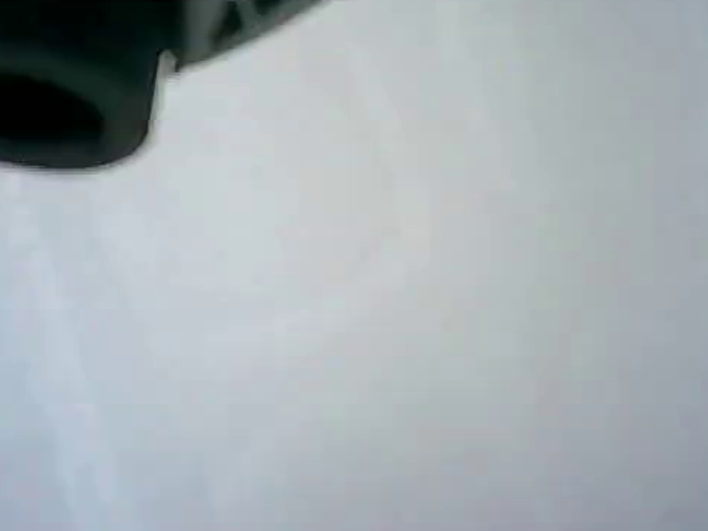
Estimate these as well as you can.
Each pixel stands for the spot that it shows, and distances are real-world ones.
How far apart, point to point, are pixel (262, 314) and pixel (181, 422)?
They're about 5.6 cm apart.
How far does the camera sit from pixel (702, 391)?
About 25.7 cm from the camera.
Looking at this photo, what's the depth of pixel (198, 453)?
Close to 27.3 cm.
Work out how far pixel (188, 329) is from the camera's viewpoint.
Close to 27.0 cm.
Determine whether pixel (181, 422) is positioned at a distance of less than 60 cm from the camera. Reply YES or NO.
YES
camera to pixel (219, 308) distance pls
I'd estimate 26.8 cm.
